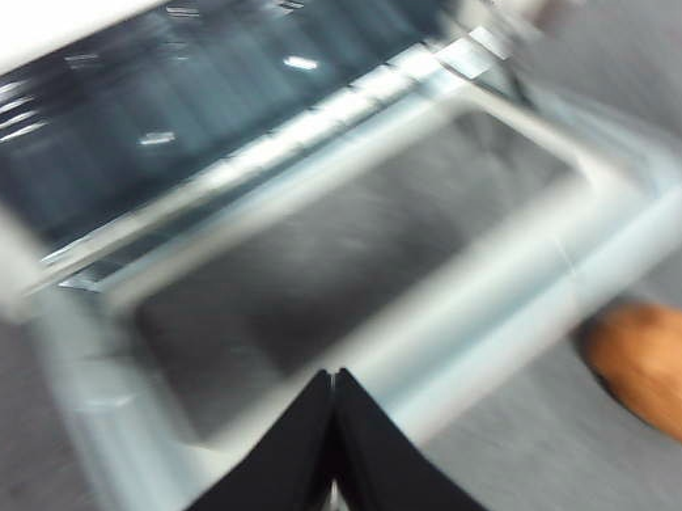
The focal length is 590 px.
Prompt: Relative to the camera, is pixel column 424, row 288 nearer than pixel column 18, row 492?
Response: No

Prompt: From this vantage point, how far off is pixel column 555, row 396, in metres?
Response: 0.353

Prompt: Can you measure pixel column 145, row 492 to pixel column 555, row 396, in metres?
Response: 0.234

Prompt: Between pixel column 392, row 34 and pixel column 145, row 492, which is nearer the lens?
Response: pixel column 145, row 492

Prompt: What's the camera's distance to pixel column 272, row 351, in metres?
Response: 0.338

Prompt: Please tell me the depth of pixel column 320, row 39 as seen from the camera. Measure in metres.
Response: 0.375

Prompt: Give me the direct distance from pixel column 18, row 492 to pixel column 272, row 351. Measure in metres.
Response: 0.144

